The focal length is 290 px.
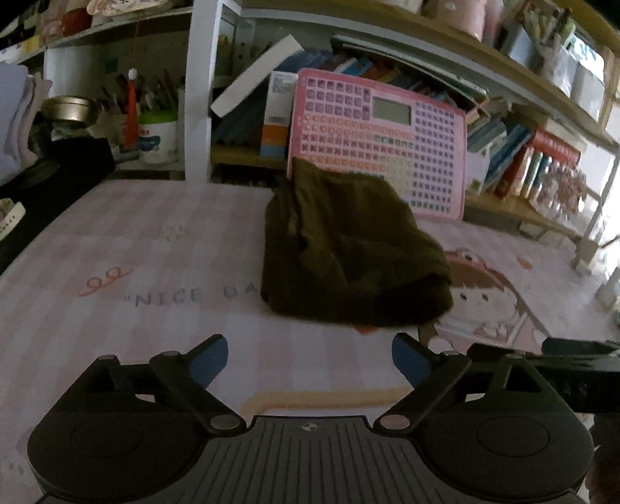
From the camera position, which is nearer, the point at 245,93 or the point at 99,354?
the point at 99,354

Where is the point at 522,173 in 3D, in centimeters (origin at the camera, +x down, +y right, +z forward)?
(-23.7, 53.2, 56.0)

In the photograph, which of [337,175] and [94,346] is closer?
[94,346]

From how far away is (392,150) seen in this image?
1.358 feet

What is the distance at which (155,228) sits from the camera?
312 mm

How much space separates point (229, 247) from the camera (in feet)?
1.00

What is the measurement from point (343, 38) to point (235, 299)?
418 mm

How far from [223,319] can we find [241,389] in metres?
0.07

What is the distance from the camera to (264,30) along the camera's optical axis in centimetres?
48.8

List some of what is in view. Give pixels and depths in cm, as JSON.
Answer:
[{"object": "olive garment", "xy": [349, 252], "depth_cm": 23.5}, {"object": "pink mat", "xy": [116, 252], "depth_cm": 26.5}]

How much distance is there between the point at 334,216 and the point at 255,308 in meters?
0.12

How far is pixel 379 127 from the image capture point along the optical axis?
1.322 feet

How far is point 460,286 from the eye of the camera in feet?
1.03

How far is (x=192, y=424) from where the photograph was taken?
5.7cm

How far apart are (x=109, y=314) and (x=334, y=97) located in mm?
402

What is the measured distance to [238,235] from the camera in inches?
12.80

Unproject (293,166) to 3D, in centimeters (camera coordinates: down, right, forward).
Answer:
(-11.5, -2.1, 31.7)

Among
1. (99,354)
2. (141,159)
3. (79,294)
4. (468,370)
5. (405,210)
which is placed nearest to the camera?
(468,370)
